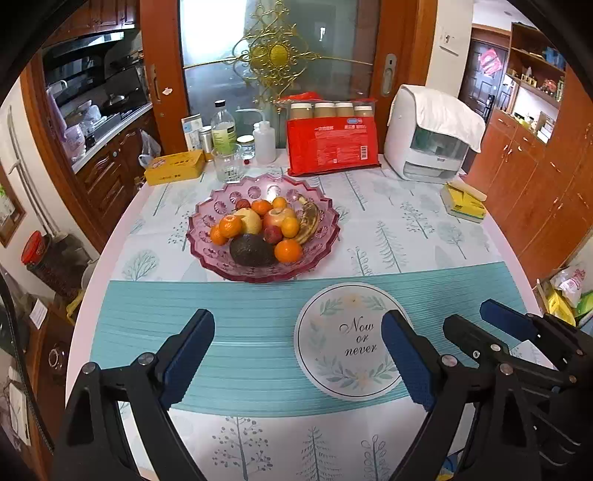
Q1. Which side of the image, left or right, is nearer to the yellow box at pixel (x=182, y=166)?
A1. left

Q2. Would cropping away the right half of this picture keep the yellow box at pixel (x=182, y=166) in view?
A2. yes

